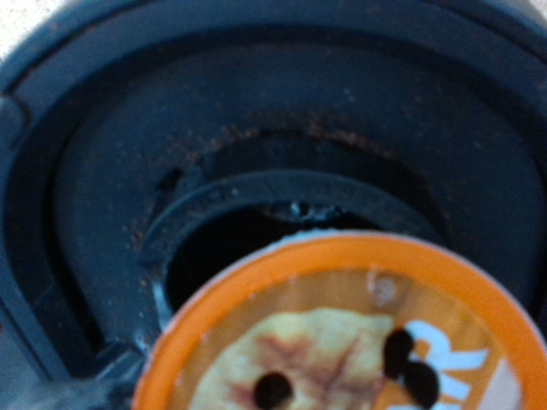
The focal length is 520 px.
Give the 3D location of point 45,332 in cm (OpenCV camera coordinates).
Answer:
(-4.9, 2.6, 10.9)

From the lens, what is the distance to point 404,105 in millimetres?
80

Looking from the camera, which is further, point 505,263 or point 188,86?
point 505,263

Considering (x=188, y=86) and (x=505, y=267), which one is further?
(x=505, y=267)

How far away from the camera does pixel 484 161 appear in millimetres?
85

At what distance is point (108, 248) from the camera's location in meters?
0.10

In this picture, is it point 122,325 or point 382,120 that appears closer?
point 382,120

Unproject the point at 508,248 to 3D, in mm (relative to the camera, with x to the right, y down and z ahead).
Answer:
(42, 8, 97)

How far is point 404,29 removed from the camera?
0.06 meters

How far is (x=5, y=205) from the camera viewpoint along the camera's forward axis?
0.288ft

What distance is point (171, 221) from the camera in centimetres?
8.9

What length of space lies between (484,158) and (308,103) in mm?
30

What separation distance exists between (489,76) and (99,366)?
103mm

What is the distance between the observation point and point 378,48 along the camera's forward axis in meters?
0.07

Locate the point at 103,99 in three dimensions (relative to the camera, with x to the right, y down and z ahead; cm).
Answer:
(-2.7, -1.6, 7.9)

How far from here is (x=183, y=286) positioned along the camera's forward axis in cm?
10.7

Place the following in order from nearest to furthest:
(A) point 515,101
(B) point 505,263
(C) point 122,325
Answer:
(A) point 515,101
(B) point 505,263
(C) point 122,325

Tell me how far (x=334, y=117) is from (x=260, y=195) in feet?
0.06

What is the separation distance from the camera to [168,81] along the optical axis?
78mm

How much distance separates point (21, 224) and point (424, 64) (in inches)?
2.86

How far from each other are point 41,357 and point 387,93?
9.2 centimetres

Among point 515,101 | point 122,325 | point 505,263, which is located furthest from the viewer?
point 122,325

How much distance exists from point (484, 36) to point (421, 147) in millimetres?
24
